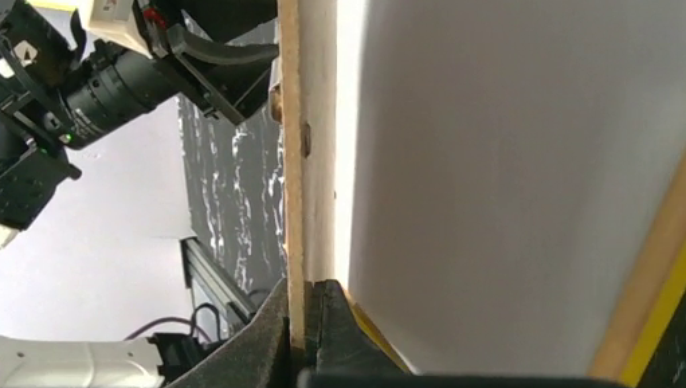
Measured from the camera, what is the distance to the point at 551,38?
266mm

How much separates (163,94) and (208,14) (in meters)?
0.078

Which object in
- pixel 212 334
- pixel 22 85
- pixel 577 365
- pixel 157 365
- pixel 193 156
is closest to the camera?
pixel 577 365

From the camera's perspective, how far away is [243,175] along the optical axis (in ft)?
2.278

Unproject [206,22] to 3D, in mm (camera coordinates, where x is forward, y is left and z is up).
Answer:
(467, 109, 136)

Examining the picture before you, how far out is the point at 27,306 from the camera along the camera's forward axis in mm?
926

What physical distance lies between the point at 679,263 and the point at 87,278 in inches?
36.35

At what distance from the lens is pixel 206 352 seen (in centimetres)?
74.9

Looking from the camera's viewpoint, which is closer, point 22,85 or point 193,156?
point 22,85

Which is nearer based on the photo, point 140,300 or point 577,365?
point 577,365

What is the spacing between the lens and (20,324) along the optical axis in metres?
0.929

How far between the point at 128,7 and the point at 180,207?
0.674 meters

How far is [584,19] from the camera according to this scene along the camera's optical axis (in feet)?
0.832

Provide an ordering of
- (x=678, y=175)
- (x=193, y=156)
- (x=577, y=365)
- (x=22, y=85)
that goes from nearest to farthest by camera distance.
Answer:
(x=678, y=175) < (x=577, y=365) < (x=22, y=85) < (x=193, y=156)

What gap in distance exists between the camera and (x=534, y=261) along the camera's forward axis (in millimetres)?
290

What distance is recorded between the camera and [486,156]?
0.983ft

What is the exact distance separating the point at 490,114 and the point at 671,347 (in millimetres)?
135

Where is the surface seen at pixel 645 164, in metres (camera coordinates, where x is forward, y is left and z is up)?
(0.245, -0.127, 0.012)

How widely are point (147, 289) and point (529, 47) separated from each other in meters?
0.894

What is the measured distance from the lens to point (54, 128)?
1.415ft

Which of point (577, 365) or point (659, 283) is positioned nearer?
point (659, 283)

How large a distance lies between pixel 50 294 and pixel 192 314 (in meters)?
0.237

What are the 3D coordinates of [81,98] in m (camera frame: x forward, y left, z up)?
(0.423, 0.190, 0.069)
